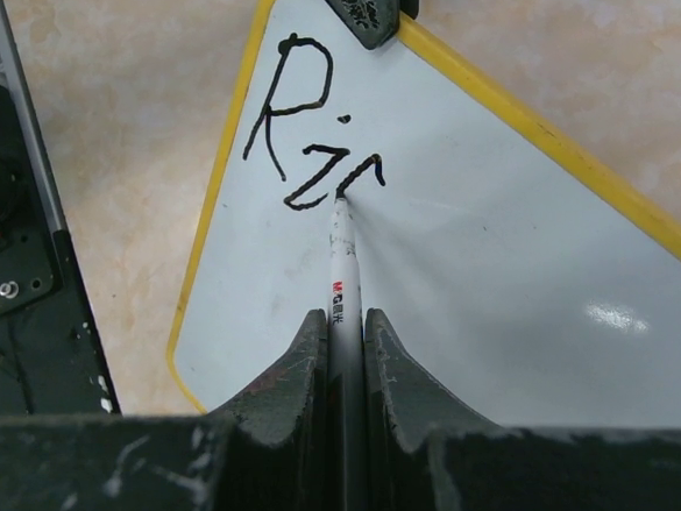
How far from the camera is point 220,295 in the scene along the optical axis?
26.2 cm

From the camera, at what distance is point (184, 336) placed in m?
0.305

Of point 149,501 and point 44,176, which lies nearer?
point 149,501

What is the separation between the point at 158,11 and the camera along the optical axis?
43.6 centimetres

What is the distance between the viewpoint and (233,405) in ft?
0.274

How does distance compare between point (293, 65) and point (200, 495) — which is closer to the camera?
point (200, 495)

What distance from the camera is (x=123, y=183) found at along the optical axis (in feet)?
1.358

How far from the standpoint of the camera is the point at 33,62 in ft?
1.485

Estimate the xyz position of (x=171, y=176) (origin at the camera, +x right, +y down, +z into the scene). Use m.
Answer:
(-0.134, -0.063, 0.407)

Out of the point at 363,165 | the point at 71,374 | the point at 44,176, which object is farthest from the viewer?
the point at 44,176

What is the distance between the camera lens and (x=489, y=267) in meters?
0.160

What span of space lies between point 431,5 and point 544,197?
0.309 meters

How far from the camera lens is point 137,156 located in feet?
1.364

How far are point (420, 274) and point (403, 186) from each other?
0.032 m

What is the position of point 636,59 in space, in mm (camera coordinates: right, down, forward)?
(214, -142, 350)

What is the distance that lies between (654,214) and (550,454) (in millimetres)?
114

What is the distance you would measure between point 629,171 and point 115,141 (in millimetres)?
396

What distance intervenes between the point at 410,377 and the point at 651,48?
1.230ft

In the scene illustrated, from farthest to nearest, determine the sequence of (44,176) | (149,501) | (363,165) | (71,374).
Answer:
1. (44,176)
2. (71,374)
3. (363,165)
4. (149,501)

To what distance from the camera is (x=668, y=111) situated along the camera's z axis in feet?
1.112

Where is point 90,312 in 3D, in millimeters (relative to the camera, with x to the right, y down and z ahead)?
(-196, 45, 405)

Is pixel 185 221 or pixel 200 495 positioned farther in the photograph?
pixel 185 221

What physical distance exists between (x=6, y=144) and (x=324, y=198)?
1.211 ft
